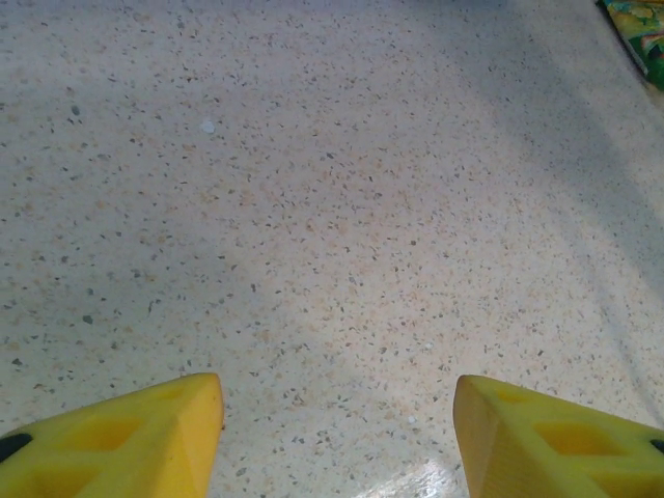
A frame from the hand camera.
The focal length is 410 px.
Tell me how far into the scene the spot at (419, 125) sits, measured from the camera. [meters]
0.289 meters

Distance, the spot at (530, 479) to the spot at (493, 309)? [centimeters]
21.2 centimeters

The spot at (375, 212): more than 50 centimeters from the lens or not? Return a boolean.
false

